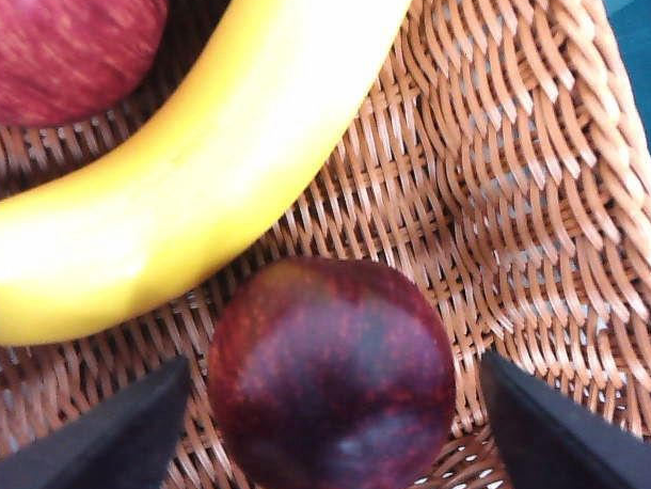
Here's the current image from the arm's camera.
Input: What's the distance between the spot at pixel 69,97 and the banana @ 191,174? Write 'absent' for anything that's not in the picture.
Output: 0.032 metres.
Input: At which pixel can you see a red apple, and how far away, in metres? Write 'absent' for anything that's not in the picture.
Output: 67,47, 0.105 metres
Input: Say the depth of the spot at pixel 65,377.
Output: 0.148 metres.
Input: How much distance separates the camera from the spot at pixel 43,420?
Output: 0.147 metres.
